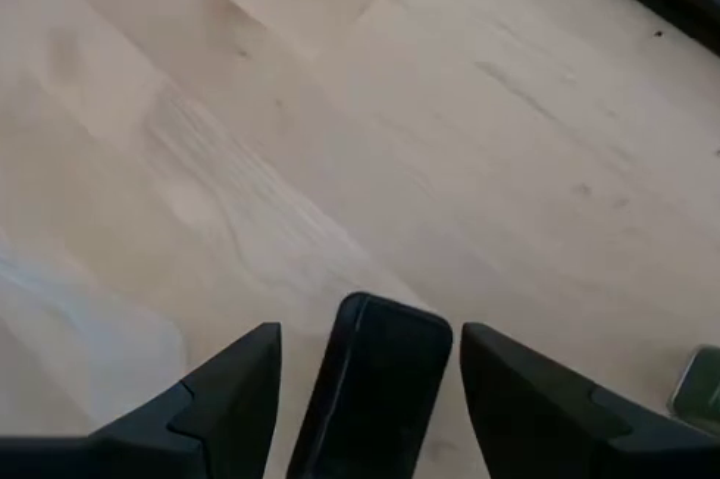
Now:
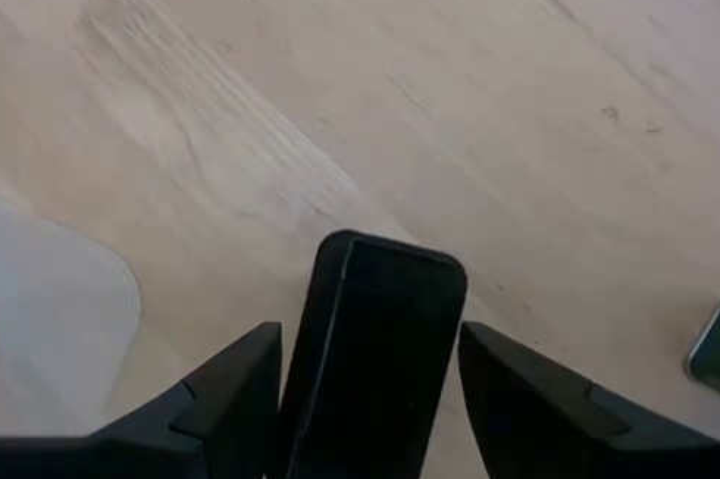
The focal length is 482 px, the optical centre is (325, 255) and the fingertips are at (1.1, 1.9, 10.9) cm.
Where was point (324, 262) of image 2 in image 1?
[342, 318]
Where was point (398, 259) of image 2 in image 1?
[400, 318]
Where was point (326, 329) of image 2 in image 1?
[341, 371]
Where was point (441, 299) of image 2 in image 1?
[432, 350]
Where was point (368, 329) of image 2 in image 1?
[380, 374]
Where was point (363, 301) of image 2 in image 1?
[371, 350]
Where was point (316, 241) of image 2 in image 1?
[337, 302]
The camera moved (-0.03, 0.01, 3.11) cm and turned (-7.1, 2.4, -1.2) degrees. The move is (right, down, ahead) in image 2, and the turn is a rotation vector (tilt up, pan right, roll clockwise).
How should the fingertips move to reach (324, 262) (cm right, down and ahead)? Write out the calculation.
Match in image 1: (342, 318)
Lens distortion: small
With the camera's turn undone = (342, 318) rotated by (7.1, -2.4, 1.2) degrees = (321, 258)
Disparity in y = 258 - 262 = -4 px, too small to triangulate
Depth ~ 10.5 cm
Right of the camera = (x - centre x) * depth / focal length = (324 - 325) * 10.5 / 482 = 0.0 cm
Down from the camera = (y - centre y) * depth / focal length = (262 - 255) * 10.5 / 482 = 0.2 cm
From the fingertips = (right, down, depth) - fingertips = (0.0, 0.2, 10.5) - (1.1, 1.9, 10.9) = (-1.1, -1.7, -0.4) cm
Between the fingers? maybe
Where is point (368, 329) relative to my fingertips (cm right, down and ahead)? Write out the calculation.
Match in image 1: (380, 374)
Lens distortion: small
With the camera's turn undone = (380, 374) rotated by (7.1, -2.4, 1.2) degrees = (357, 313)
Disparity in y = 313 - 329 = -16 px
Pixels from centre = 313 - 255 = 58 px
Depth = (focal length * move down - pixels from centre * move ahead) / disparity = (482 * 0.01 - 58 * 3.11) / (-16) = (4.82 - 180.38) / (-16) = -175.56 / (-16) = 11.0 cm
Right of the camera = (x - centre x) * depth / focal length = (368 - 325) * 11.0 / 482 = 1.0 cm
Down from the camera = (y - centre y) * depth / focal length = (329 - 255) * 11.0 / 482 = 1.7 cm
From the fingertips = (right, down, depth) - fingertips = (1.0, 1.7, 11.0) - (1.1, 1.9, 10.9) = (-0.1, -0.2, 0.1) cm
Between the fingers? yes
